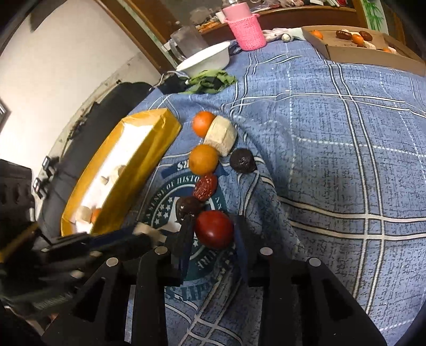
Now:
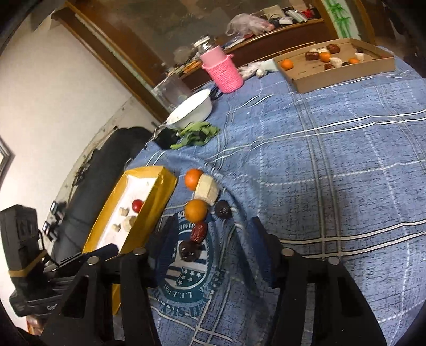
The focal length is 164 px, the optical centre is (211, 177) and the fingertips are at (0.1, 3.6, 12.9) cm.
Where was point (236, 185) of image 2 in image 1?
[263, 131]
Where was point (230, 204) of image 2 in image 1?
[254, 153]
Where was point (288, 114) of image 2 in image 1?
[320, 75]
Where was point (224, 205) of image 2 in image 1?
[244, 155]
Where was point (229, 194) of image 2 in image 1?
[253, 141]
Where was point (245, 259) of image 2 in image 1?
[275, 229]
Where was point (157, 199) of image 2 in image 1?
[155, 145]
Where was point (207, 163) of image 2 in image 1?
[224, 105]
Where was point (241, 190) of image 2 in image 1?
[270, 137]
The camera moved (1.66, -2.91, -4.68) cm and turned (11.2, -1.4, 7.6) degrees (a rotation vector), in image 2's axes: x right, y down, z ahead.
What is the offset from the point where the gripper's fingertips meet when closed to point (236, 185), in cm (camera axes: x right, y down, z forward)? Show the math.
Match in image 1: (263, 131)
Lens distortion: too large to triangulate
Depth: about 18.6 cm
Right of the camera = (x - centre x) * depth / focal length = (236 - 211) * 18.6 / 164 = 2.8 cm
Down from the camera = (y - centre y) * depth / focal length = (185 - 177) * 18.6 / 164 = 0.9 cm
Offset = (right, down, depth) - fingertips = (2.8, 0.9, 18.6) - (0.1, 3.6, 12.9) = (2.7, -2.7, 5.7) cm
Would the fingertips close on that exact spot? no
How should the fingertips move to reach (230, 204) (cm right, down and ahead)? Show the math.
Match in image 1: (254, 153)
Lens distortion: small
With the camera's turn undone = (254, 153) rotated by (-11.2, 1.4, -7.6) degrees = (256, 179)
Parallax in x = 256 - 230 = 26 px
Pixels from centre = 256 - 211 = 45 px
Depth = (focal length * move right - pixels from centre * move ahead) / parallax = (164 * 1.66 - 45 * (-4.68)) / 26 = (272.24 - (-210.6)) / 26 = 482.84 / 26 = 18.6 cm
Right of the camera = (x - centre x) * depth / focal length = (230 - 211) * 18.6 / 164 = 2.2 cm
Down from the camera = (y - centre y) * depth / focal length = (204 - 177) * 18.6 / 164 = 3.1 cm
Offset = (right, down, depth) - fingertips = (2.2, 3.1, 18.6) - (0.1, 3.6, 12.9) = (2.1, -0.5, 5.7) cm
Would the fingertips close on that exact spot? no
